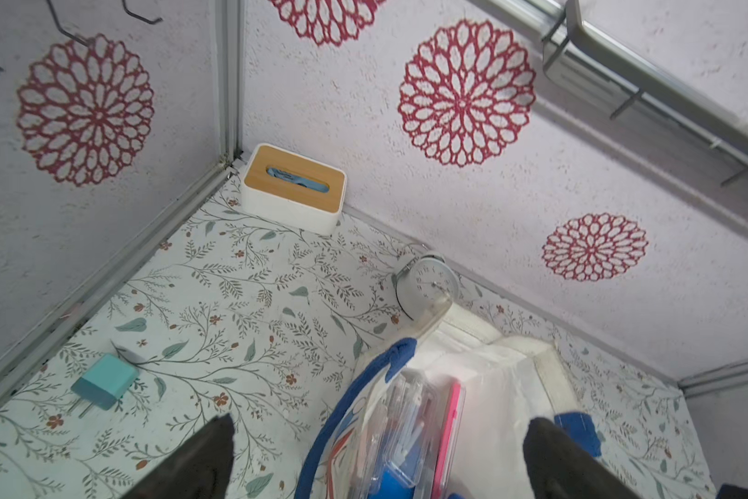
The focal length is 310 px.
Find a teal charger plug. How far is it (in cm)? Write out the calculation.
Pixel: (103, 387)
Edge pixels: (84, 373), (115, 402)
Apparent size = √((115 - 84)² + (402 - 373)²) = 42 px
Real size ≈ 4.5 cm
Depth = focal length · real size / apparent size = 310 · 4.5 / 42 = 33.2 cm
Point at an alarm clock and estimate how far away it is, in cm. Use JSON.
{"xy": [424, 283], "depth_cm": 56.6}
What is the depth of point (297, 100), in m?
0.548
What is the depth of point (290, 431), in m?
0.410
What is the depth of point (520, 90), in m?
0.448
